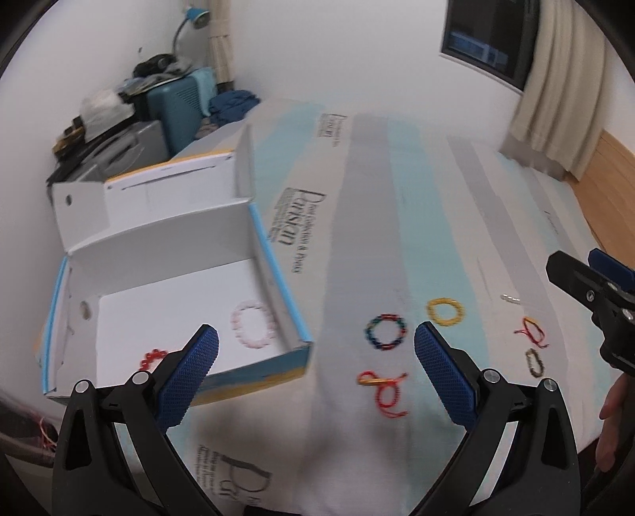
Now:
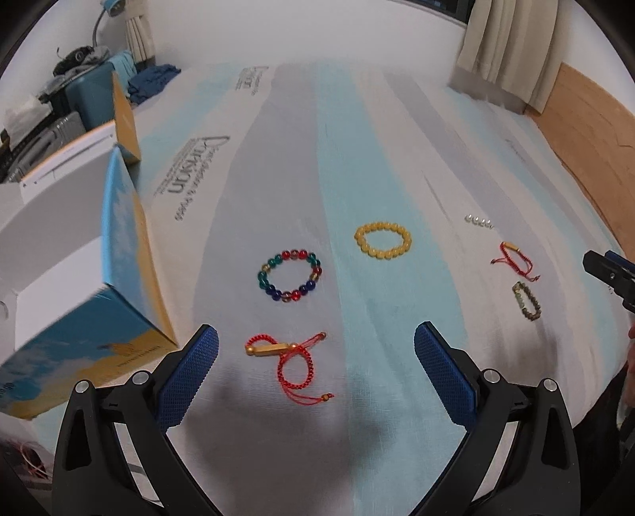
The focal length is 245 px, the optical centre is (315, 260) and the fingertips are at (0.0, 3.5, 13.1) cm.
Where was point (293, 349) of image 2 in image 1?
[387, 382]
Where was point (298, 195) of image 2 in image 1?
[388, 267]
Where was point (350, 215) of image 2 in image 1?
[425, 289]
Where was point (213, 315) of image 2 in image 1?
[334, 355]
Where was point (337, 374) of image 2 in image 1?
[411, 400]
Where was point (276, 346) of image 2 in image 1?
[377, 380]
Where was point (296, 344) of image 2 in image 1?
[390, 379]
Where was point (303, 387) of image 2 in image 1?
[391, 407]
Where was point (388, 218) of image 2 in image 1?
[449, 294]
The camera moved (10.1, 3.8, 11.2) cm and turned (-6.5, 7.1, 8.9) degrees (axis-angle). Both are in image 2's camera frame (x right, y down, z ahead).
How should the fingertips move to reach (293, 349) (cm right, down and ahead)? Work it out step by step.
In image 1: (387, 382)
Lens distortion: too large to triangulate
Estimated depth ≈ 20.2 cm
Right of the camera ≈ -1.9 cm
Down from the camera ≈ 7.7 cm
Offset = (right, down, depth) - fingertips = (-1.9, 7.7, 20.2) - (0.0, 3.5, 13.1) = (-1.9, 4.2, 7.1) cm
Is that point where the fingertips would close? no
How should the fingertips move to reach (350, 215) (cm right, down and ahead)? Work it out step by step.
In image 1: (425, 289)
Lens distortion: too large to triangulate
Estimated depth ≈ 31.5 cm
Right of the camera ≈ 4.6 cm
Down from the camera ≈ -5.9 cm
Offset = (right, down, depth) - fingertips = (4.6, -5.9, 31.5) - (0.0, 3.5, 13.1) = (4.6, -9.4, 18.4) cm
Is that point where the fingertips would close? no
